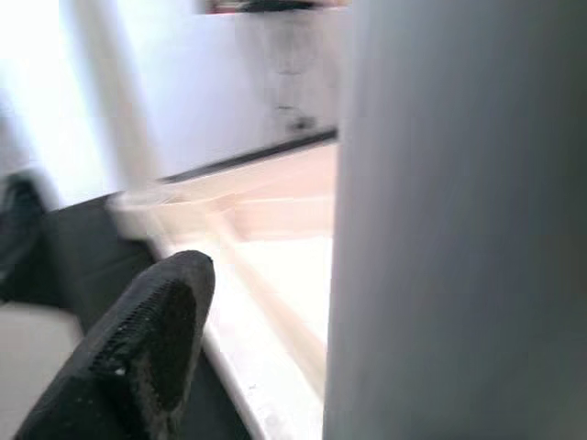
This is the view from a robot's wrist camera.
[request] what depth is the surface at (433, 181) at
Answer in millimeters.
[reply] ~101 mm
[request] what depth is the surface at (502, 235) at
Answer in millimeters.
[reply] ~65 mm
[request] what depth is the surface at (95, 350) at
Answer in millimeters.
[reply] ~62 mm
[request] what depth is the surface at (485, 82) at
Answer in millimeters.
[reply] ~60 mm
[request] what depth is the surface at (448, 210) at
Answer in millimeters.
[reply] ~71 mm
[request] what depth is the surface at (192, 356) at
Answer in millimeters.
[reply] ~77 mm
